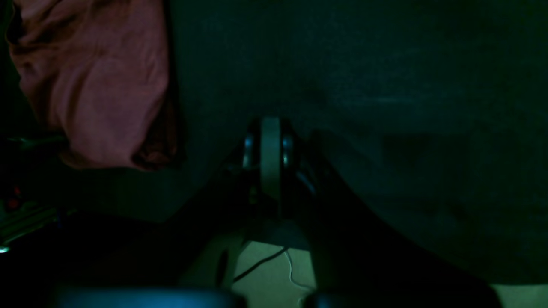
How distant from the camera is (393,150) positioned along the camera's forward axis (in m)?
0.150

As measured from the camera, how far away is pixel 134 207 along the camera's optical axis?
0.303 metres

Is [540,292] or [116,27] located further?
[116,27]

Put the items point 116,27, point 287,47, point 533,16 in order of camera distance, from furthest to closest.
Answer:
point 116,27 → point 287,47 → point 533,16

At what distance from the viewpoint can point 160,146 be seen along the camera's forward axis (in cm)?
23.3

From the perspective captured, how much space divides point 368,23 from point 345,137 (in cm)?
7.0

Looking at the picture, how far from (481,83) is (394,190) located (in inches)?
3.02

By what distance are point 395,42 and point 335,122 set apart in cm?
5.8

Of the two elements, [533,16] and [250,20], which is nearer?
[533,16]

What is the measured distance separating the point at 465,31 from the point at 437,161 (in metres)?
0.071

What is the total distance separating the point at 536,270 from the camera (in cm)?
13.2

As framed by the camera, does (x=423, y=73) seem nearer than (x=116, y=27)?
Yes

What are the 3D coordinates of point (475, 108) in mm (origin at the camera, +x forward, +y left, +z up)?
(126, -109, 25)

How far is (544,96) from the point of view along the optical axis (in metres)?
0.113

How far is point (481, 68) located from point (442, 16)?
0.034 m

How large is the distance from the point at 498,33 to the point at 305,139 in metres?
0.117

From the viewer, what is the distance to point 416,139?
0.142 meters

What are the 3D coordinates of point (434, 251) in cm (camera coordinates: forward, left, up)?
(15.6, -10.6, -6.5)

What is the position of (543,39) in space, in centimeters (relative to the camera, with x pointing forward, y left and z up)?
(10.7, -12.6, 5.4)

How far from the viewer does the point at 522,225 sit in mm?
130

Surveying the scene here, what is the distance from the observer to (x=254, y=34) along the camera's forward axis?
17.0 centimetres

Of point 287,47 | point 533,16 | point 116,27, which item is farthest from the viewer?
point 116,27

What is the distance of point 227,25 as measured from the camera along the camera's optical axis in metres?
0.178
